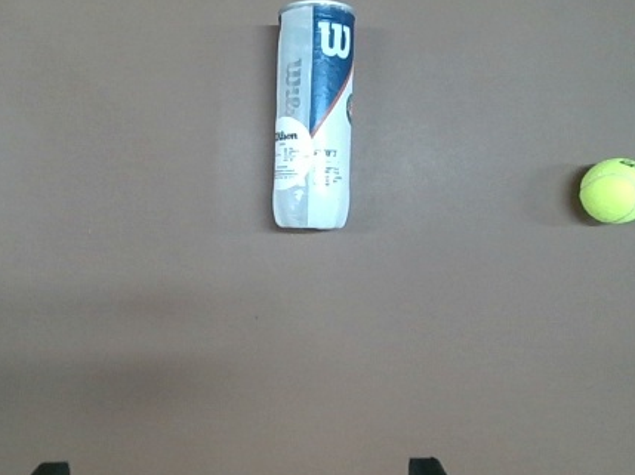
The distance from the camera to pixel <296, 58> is 542 millimeters.
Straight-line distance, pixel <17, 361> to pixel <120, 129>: 270 millimeters.
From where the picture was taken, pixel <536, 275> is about 643 millimeters away.
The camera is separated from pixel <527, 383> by 648 millimeters.
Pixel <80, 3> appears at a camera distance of 573 millimeters.
